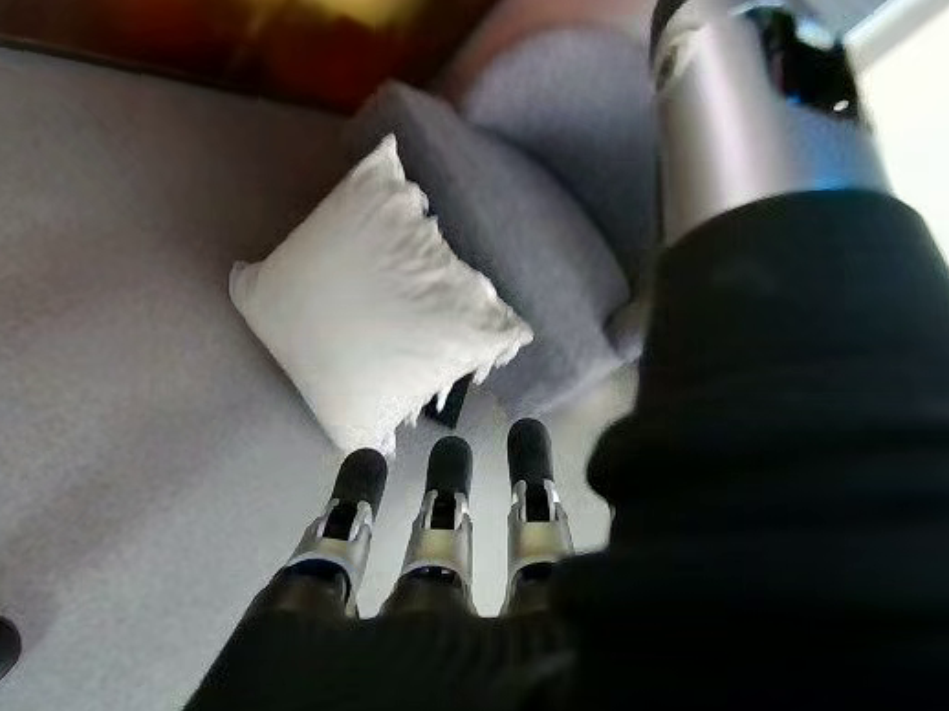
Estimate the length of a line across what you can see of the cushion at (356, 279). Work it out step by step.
Real span ≈ 34.4 cm
Edge pixels: (310, 215), (440, 395)
Span in pixels = √((440 − 310)² + (395 − 215)²) = 222 px
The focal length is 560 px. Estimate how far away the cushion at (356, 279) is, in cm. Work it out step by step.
Depth = focal length × real span / span in pixels = 560 × 34.4 / 222 = 86.8 cm
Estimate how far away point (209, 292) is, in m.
0.925
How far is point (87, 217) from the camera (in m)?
0.849
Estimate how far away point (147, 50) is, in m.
1.143
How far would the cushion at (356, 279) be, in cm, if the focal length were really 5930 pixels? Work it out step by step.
Depth = focal length × real span / span in pixels = 5930 × 34.4 / 222 = 918.9 cm
